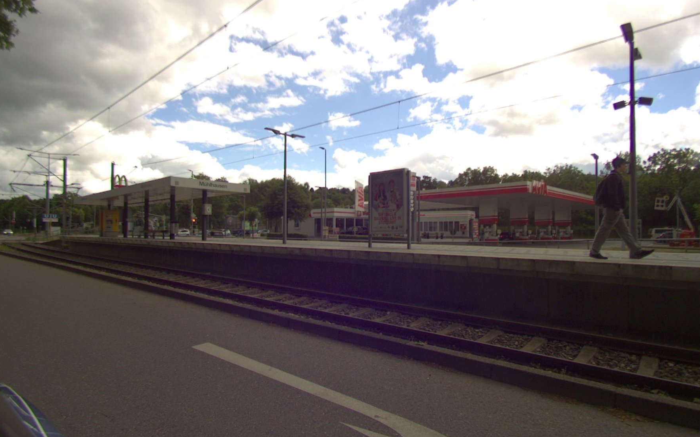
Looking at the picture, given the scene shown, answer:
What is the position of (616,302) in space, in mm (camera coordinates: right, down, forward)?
(4320, 1327, 6434)

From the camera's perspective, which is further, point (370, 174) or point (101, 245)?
point (101, 245)

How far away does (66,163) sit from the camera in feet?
106

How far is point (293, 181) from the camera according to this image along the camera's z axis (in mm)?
46998

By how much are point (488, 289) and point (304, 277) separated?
17.9 feet

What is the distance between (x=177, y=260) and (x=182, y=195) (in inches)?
202

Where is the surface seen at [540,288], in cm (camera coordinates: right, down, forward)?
(346, 124, 719)

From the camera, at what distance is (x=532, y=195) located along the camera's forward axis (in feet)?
132

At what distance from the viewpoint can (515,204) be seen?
50.2m

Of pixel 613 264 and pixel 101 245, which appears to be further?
pixel 101 245

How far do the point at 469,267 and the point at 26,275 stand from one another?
1381cm

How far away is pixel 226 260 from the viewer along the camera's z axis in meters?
14.3

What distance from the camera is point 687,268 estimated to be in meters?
5.38

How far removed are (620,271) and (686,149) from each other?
3503 inches

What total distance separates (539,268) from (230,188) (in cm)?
1566

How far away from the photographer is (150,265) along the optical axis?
58.8 feet

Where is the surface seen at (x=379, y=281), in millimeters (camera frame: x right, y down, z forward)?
(723, 1499, 9681)

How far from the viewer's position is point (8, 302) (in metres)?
7.94

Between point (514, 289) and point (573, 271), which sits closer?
point (573, 271)

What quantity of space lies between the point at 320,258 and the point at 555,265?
557 centimetres

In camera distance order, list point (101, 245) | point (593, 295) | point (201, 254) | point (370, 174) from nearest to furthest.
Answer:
1. point (593, 295)
2. point (370, 174)
3. point (201, 254)
4. point (101, 245)

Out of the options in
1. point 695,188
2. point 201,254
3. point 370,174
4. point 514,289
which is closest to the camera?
point 514,289

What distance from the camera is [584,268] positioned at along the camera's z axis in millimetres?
6158
